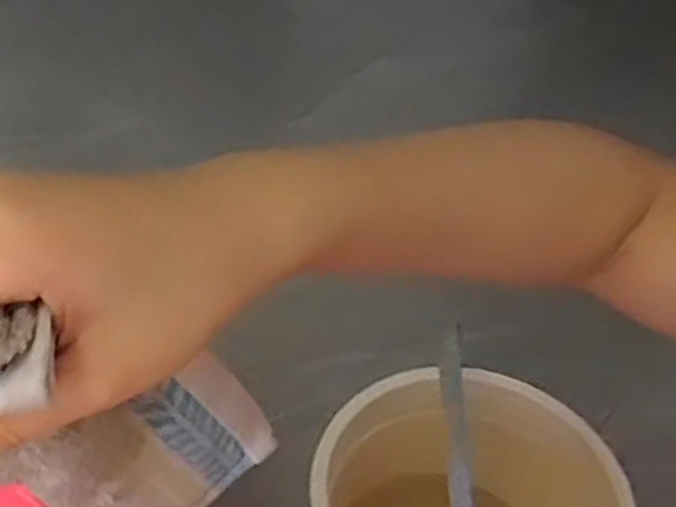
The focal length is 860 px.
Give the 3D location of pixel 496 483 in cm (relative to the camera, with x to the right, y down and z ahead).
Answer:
(19.4, 28.4, 107.0)

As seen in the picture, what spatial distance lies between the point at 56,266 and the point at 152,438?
109 millimetres

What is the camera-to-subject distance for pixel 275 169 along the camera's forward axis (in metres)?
0.259

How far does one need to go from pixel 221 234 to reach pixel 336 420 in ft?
2.316

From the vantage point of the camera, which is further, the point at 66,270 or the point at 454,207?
the point at 454,207

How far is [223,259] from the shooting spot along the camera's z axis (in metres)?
0.234

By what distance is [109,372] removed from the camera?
0.707 feet

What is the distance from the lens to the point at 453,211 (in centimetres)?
31.3

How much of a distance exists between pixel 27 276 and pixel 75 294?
0.013 meters

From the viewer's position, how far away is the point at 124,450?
283mm

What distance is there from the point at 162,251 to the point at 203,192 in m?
0.026

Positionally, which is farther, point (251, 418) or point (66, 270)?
point (251, 418)

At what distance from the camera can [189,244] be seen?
0.754 feet

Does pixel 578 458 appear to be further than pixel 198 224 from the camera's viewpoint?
Yes

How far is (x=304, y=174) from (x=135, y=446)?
0.109m

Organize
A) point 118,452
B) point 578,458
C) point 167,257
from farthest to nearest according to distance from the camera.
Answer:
point 578,458, point 118,452, point 167,257

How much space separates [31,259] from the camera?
195 millimetres

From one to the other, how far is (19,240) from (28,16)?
6.022ft

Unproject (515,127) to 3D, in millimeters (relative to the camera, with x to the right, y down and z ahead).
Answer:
(66, -47, 345)

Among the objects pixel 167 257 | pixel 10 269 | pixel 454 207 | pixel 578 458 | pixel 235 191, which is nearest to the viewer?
pixel 10 269

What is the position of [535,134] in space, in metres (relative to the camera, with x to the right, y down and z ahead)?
(0.074, -0.045, 0.348)

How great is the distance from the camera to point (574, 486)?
41.92 inches

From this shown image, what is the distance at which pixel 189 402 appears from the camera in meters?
0.286
